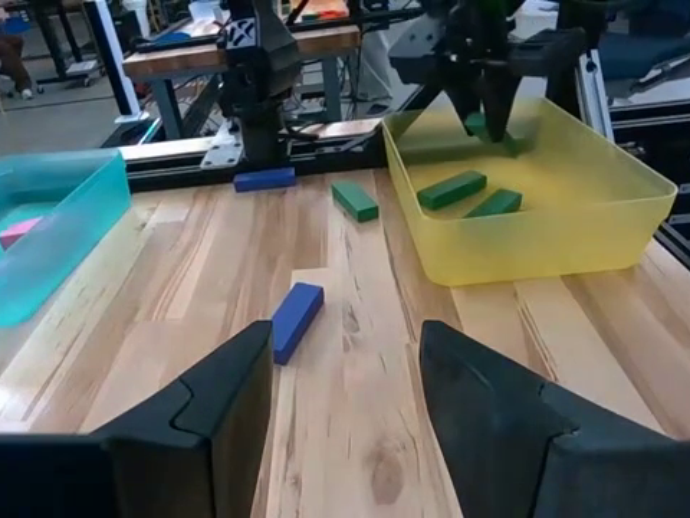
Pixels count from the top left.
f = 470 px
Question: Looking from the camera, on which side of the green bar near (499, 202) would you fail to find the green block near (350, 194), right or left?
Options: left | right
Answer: right

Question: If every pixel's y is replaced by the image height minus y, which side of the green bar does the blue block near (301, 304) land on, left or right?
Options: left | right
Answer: left

